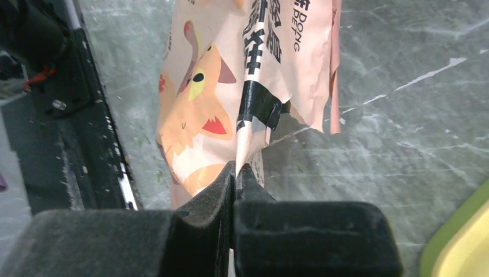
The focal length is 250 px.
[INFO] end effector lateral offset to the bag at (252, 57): Right by 0.7 centimeters.
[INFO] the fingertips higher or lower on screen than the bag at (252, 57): Lower.
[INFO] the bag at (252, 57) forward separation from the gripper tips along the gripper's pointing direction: 4.3 centimeters.
